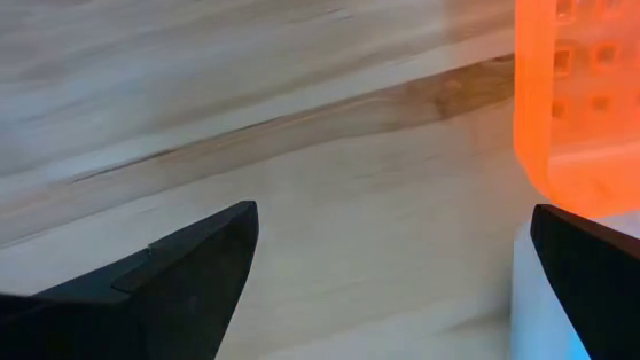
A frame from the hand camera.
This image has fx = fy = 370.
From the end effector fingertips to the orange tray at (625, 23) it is 3.8 inches.
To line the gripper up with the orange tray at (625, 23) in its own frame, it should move 2.9 inches right and 2.2 inches up.
